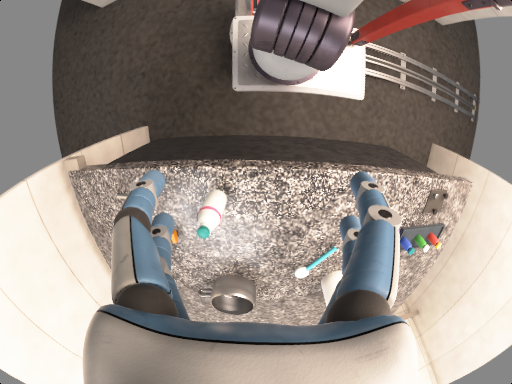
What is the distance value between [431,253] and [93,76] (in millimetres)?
2779

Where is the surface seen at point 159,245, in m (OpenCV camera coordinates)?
(-0.061, 0.034, 0.108)

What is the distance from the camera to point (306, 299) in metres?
0.822

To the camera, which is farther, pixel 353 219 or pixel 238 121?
pixel 238 121

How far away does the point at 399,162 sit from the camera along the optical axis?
843 mm

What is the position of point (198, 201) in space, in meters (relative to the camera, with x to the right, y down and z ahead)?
(-0.180, 0.030, 0.583)

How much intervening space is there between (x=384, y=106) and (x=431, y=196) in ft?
3.141

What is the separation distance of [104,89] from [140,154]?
3.240ft

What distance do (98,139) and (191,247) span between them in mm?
1540

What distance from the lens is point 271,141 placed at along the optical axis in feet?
3.542

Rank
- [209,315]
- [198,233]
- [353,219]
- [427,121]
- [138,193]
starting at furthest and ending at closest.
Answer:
[427,121], [209,315], [198,233], [353,219], [138,193]

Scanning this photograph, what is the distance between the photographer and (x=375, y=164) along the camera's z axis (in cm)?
77.0

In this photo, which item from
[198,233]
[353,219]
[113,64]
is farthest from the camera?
[113,64]

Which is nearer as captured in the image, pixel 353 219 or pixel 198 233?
pixel 353 219

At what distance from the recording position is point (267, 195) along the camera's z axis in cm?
56.7

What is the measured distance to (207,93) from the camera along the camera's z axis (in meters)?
1.182

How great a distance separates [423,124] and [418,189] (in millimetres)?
1225

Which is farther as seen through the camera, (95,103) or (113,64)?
(95,103)

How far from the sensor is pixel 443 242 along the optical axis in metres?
0.670

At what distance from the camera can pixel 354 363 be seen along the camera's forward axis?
0.021 meters

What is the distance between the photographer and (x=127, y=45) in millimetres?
961

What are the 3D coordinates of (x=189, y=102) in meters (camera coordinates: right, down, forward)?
(-0.472, -0.635, 1.209)

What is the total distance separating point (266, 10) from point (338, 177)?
47.6cm
